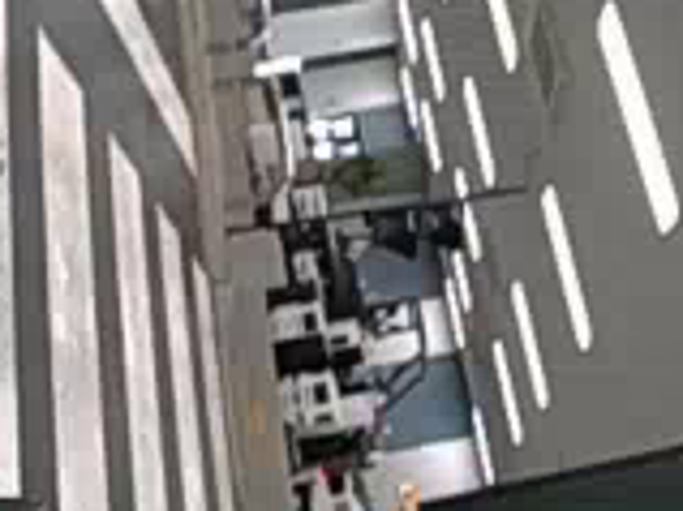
For this image, determine the depth of point (384, 130).
A: 3.12 m
B: 7.91 m
C: 4.97 m
D: 1.96 m
B: 7.91 m
Find which of point (109, 234) and point (66, 388) lies farther from the camera.
A: point (66, 388)
B: point (109, 234)
B: point (109, 234)
Work out how far point (564, 126) is from the camera's viewpoint.
A: 5.59 m
B: 10.85 m
A: 5.59 m
Guess how far point (182, 208) is from the lens.
A: 13.01 m
B: 6.27 m
B: 6.27 m
Depth-wise, which is further back, point (255, 203) or point (676, 100)?
A: point (255, 203)
B: point (676, 100)
A: point (255, 203)
If you stretched a string from point (676, 100) straight to point (384, 130), how long would it be?
A: 4.13 m
B: 2.54 m
A: 4.13 m
